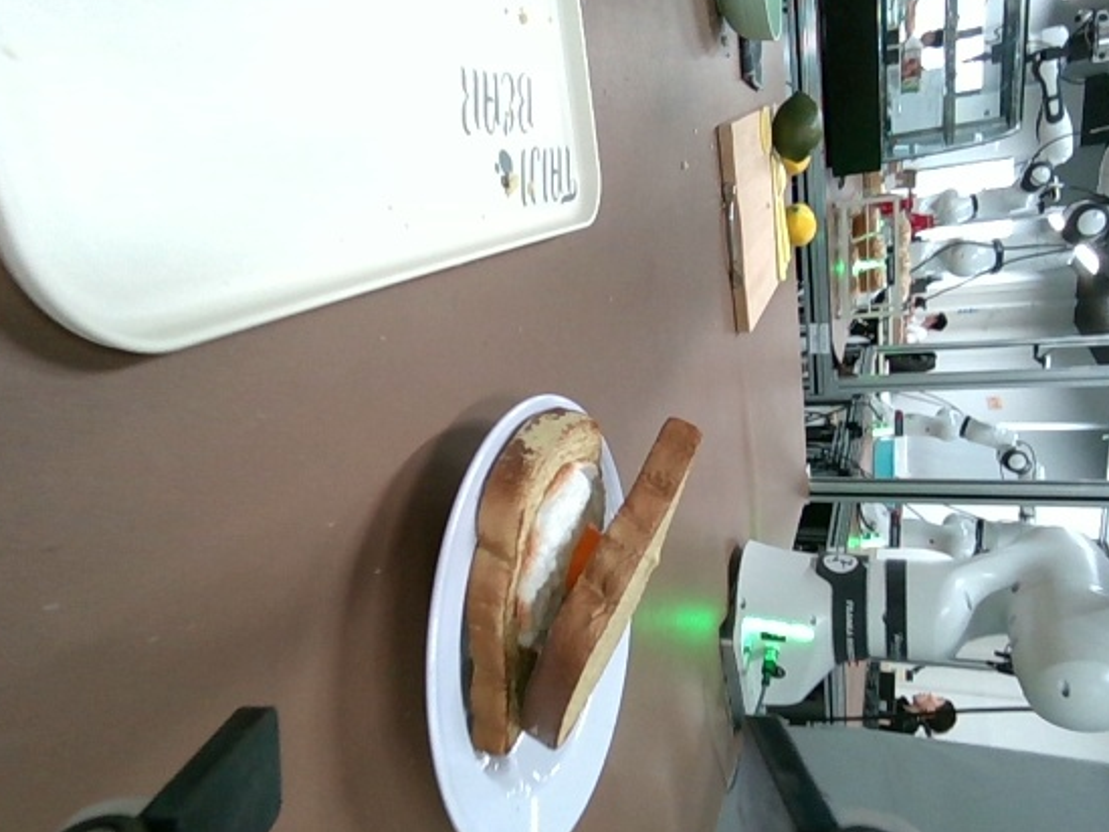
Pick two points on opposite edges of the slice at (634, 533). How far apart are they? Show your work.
True span: about 15.7 cm
Edges: (533, 735), (689, 425)
Span in pixels = sqrt((689 - 533)^2 + (735 - 425)^2) = 347 px
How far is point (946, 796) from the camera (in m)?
0.894
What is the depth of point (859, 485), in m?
1.540
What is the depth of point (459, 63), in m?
0.360
